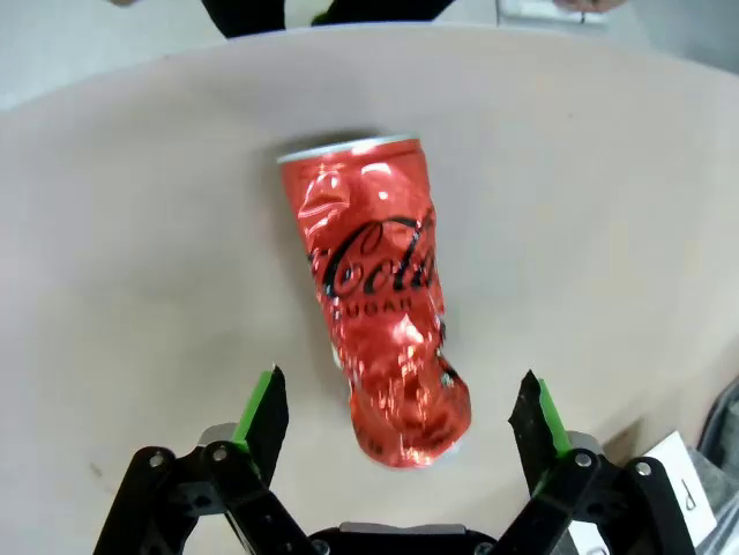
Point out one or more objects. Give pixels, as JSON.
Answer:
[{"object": "red can", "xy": [374, 306]}]

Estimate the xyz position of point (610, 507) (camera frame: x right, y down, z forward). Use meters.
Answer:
(0.060, 0.054, 0.087)

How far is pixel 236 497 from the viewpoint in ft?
0.269

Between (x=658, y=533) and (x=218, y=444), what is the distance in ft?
0.351

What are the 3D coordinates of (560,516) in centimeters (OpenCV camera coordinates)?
(3.9, 4.6, 7.5)

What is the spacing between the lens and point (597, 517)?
0.298ft

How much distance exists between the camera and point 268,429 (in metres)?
0.119

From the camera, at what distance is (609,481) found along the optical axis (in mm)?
89

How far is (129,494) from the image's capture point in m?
0.078

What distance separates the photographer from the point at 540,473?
10.4cm

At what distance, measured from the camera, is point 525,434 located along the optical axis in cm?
12.5

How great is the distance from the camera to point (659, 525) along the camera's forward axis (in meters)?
0.067
